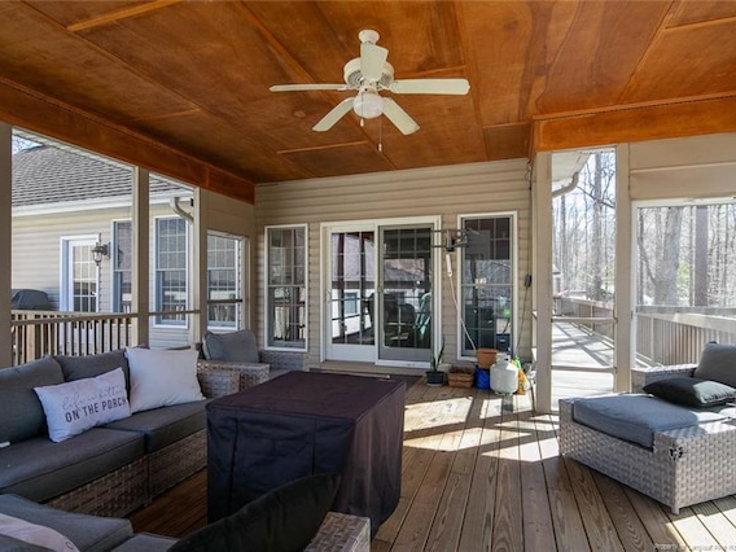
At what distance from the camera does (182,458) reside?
8.80ft

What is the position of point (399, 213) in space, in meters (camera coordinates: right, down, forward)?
(0.46, -0.91, 5.79)

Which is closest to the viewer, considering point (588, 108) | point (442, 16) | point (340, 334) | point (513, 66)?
point (442, 16)

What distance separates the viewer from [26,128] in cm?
343

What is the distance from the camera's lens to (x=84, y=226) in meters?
7.20

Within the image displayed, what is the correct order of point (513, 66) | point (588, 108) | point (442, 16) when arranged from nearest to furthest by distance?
point (442, 16) < point (513, 66) < point (588, 108)

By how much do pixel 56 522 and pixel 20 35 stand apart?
299cm

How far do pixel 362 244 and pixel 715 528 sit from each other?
15.7 feet

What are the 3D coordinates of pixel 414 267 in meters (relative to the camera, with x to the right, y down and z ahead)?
(0.67, -0.12, 5.77)

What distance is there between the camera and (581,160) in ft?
13.6

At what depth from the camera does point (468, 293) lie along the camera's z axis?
5469 mm

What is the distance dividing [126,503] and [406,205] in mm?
4595

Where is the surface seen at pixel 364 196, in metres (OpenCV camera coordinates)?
(-0.04, -1.19, 6.01)

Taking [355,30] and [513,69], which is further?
[513,69]

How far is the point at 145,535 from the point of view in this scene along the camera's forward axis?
4.86 ft

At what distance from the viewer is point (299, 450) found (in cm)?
172

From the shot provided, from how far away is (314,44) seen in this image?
9.03 ft

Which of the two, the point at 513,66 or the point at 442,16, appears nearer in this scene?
the point at 442,16

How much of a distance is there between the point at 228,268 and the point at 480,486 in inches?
204

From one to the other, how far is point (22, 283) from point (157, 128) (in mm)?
5650

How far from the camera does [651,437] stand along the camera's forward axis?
2.35 metres

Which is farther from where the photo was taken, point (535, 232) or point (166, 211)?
point (166, 211)

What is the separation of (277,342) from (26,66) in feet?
14.7
